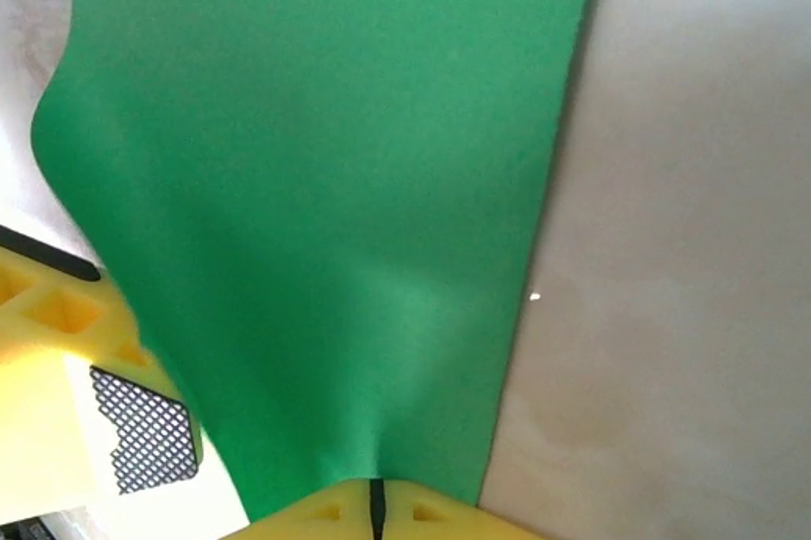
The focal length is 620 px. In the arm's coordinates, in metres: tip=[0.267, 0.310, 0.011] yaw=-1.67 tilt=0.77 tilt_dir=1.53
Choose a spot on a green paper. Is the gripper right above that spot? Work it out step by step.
Green paper: pixel (295, 124)
Spot straight below the gripper: (393, 503)
Error right in the image ≈ -0.017 m
Error up in the image ≈ 0.056 m
Image right, in the arm's axes = (cos(yaw), sin(yaw)) = (cos(-1.67), sin(-1.67)) = (-0.099, -0.995)
Image up, in the arm's axes = (-sin(yaw), cos(yaw)) = (0.995, -0.099)
Move = error right × image right + error up × image up = -0.017 × (-0.099, -0.995) + 0.056 × (0.995, -0.099) = (0.057, 0.011) m
New position = tip + move = (0.267, 0.310) + (0.057, 0.011) = (0.324, 0.321) m
Distance to move = √(0.057² + 0.011²) = 0.058 m
Lined up (within 0.02 m)? 0.058 ≥ 0.02, so no
